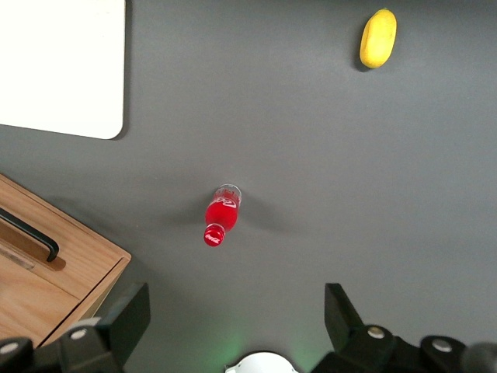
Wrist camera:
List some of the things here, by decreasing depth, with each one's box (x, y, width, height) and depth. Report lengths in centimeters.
white board: [0, 0, 125, 139]; 52.6 cm
red soda bottle: [204, 184, 37, 62]; 47.8 cm
yellow mango: [360, 9, 37, 59]; 47.2 cm
wooden drawer box: [0, 175, 130, 172]; 43.8 cm

